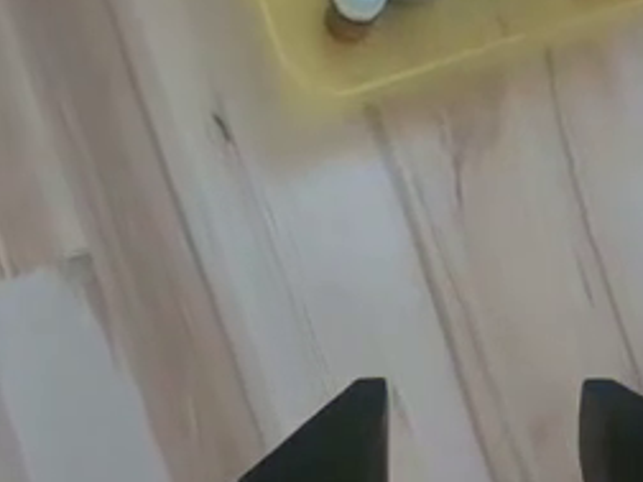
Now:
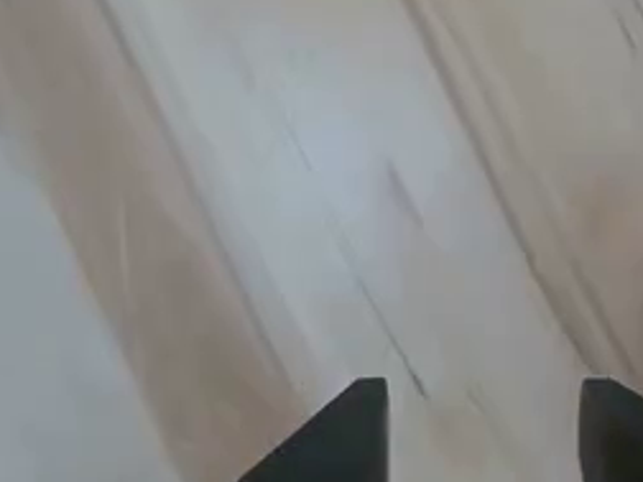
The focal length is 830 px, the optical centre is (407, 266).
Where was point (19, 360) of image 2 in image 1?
out of view
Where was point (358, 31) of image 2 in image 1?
[380, 277]
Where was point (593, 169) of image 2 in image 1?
[545, 393]
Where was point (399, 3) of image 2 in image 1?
[414, 256]
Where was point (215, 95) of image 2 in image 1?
[269, 322]
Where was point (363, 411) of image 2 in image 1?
on the gripper
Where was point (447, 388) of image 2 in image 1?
out of view
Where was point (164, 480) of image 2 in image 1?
out of view
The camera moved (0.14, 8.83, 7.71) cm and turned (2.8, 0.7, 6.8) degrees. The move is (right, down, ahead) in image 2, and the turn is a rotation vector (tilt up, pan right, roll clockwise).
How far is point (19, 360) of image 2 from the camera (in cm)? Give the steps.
Match in image 1: out of view, so can't triangulate
Depth by eye ~ 20.6 cm
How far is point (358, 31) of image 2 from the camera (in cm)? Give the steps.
Match in image 1: (380, 277)
Lens distortion: small
Without the rotation = (380, 277) rotated by (-2.8, -0.7, -6.8) degrees = (374, 321)
Shift in y = 321 - 31 = 290 px
Pixels from centre = 321 - 266 = 55 px
Depth = (focal length * move down - pixels from centre * move ahead) / shift = (830 * 8.83 - 55 * 7.71) / 290 = (7328.9 - 424.05) / 290 = 6904.85 / 290 = 23.8 cm
